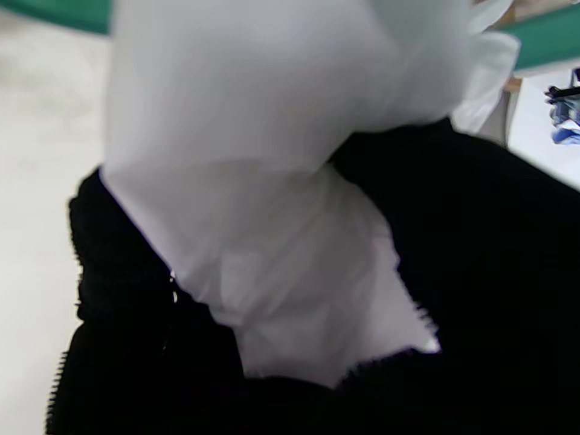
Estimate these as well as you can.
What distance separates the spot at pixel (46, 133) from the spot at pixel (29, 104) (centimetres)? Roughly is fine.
About 3 cm.
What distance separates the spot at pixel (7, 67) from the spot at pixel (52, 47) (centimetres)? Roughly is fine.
About 4 cm.
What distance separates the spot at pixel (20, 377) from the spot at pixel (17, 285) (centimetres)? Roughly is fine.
About 9 cm.
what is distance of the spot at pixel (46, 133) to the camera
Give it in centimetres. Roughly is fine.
About 30 cm.
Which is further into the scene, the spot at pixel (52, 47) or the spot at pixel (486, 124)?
The spot at pixel (486, 124).
